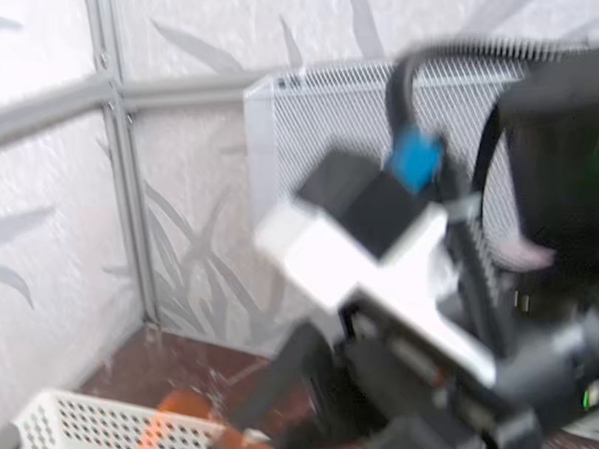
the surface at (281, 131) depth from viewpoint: 65.1 centimetres.
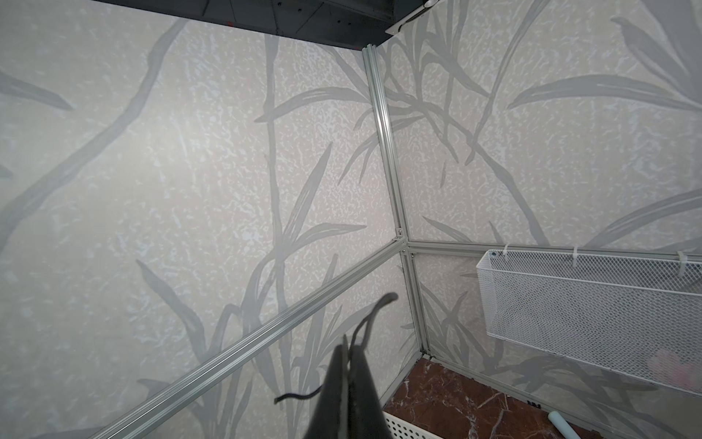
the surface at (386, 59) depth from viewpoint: 71.4 centimetres.
